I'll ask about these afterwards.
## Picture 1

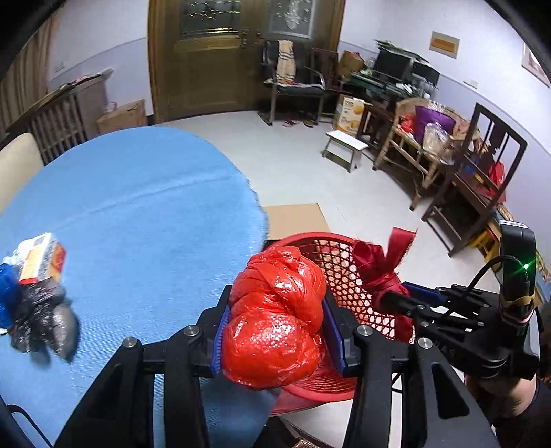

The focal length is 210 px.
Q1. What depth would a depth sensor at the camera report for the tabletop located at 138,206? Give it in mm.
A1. 253 millimeters.

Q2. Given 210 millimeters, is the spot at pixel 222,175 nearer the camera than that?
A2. Nope.

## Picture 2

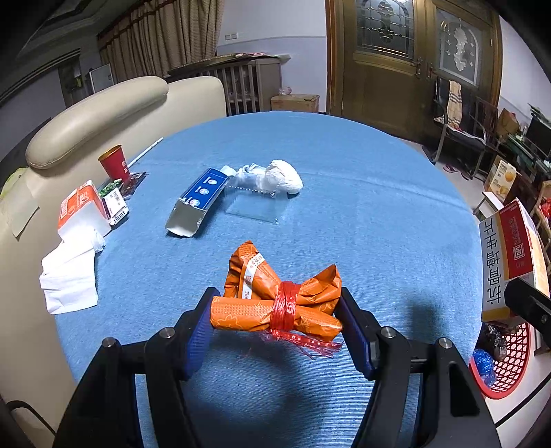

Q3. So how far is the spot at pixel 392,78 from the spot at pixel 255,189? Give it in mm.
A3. 2465 millimeters.

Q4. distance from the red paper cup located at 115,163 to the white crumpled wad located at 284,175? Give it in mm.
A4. 389 millimeters.

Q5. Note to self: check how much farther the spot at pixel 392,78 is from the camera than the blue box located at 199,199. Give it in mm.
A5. 1334 millimeters.

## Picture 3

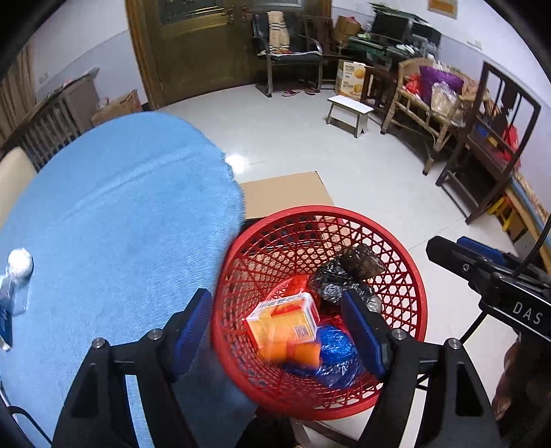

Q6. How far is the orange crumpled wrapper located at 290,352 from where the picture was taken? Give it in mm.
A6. 207 millimeters.

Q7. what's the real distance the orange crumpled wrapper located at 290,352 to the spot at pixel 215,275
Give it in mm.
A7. 122 millimeters.

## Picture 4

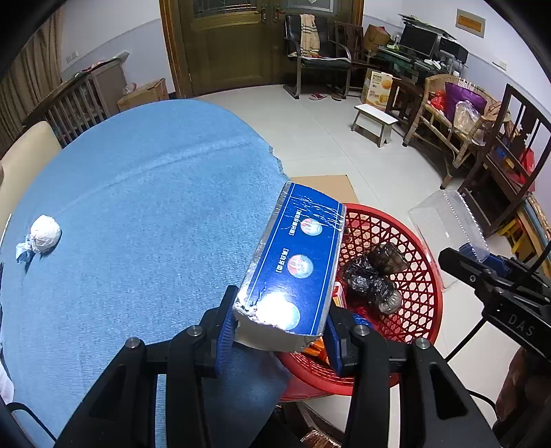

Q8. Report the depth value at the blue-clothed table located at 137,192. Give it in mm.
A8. 224 millimeters.

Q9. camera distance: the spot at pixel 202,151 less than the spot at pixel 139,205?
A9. Nope.

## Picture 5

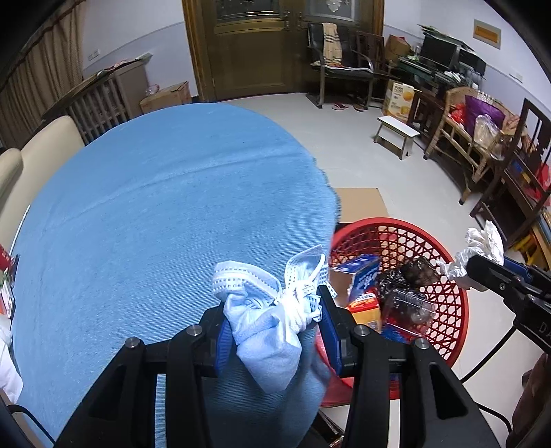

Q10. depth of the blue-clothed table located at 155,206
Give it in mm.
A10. 234 millimeters.

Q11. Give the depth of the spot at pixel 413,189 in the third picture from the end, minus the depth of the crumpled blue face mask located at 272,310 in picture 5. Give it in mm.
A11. 937 millimeters.

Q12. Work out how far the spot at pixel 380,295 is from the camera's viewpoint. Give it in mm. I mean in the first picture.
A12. 202 millimeters.

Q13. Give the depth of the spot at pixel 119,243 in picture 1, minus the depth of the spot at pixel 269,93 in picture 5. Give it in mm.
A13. -1874 millimeters.

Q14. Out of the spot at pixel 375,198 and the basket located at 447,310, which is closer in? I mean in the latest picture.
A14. The basket located at 447,310.

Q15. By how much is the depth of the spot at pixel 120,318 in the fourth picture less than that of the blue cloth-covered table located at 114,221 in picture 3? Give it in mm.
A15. 46 millimeters.

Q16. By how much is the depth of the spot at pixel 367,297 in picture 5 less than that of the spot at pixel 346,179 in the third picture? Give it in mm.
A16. 781 millimeters.

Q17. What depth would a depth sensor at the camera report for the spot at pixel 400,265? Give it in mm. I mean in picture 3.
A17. 223 millimeters.

